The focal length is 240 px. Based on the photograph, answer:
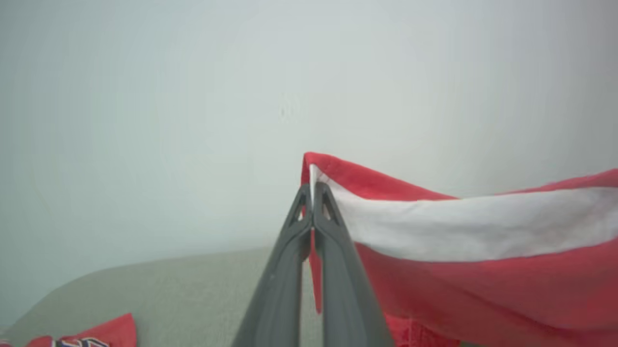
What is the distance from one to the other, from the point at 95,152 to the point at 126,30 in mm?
269

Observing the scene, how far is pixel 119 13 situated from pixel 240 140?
344mm

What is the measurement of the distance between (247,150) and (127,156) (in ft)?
0.884

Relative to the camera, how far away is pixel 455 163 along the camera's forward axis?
676 millimetres

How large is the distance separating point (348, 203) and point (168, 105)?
1.746ft

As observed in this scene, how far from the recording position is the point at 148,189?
1.785 ft

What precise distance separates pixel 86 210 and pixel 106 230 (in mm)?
65

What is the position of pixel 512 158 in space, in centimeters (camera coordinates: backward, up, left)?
(-71.0, 8.2, -64.1)

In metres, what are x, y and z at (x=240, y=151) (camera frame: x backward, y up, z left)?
(-0.558, 0.081, 0.165)

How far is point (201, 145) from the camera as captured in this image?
1.764 ft

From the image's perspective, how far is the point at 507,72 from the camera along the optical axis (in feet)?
2.026

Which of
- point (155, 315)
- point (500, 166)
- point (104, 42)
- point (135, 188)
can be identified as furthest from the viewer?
point (500, 166)

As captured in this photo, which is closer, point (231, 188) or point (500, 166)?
point (231, 188)

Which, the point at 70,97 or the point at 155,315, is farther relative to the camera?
the point at 70,97

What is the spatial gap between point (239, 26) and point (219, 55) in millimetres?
73

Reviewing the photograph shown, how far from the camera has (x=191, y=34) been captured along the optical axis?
472 mm

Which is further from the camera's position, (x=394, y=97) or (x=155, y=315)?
(x=394, y=97)

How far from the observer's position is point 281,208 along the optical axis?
2.032 feet

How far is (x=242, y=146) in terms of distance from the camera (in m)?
0.556

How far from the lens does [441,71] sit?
0.585 meters

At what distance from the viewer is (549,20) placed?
593mm

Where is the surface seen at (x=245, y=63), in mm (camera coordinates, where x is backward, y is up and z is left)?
(-505, 267, 141)

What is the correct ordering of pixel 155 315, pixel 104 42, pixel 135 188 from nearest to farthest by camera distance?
pixel 155 315 < pixel 104 42 < pixel 135 188
